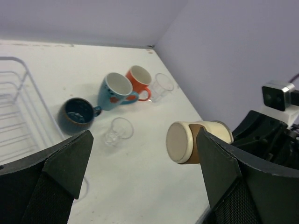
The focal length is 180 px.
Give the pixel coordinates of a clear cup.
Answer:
(164,85)

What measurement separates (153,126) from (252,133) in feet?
1.270

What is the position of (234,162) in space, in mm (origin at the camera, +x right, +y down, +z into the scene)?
(36, 22, 79)

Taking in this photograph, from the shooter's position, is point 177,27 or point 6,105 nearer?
point 6,105

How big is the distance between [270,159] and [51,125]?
458 millimetres

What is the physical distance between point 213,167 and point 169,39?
3.061 feet

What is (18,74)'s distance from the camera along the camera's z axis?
46.1cm

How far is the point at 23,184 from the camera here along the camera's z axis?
74 mm

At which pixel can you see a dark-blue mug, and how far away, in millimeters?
[77,115], 470 millimeters

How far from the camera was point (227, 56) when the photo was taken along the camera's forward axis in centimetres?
77.4

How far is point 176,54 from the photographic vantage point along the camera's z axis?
0.933 metres

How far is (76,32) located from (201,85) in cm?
57.9

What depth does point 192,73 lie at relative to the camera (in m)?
0.892

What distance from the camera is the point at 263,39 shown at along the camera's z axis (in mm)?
682

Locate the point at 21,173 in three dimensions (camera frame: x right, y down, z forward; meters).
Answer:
(-0.053, 0.024, 0.073)

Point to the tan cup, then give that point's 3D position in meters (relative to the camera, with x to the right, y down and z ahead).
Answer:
(187, 141), at (0.048, 0.039, 0.253)

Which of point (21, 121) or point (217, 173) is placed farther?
point (21, 121)

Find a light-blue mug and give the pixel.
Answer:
[116, 89]

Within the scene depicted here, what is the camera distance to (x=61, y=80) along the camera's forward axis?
52.4 centimetres

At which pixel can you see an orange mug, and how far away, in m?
[139,78], 0.607 m

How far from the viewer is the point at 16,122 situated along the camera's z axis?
0.400 meters

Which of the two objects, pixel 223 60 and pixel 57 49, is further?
pixel 223 60
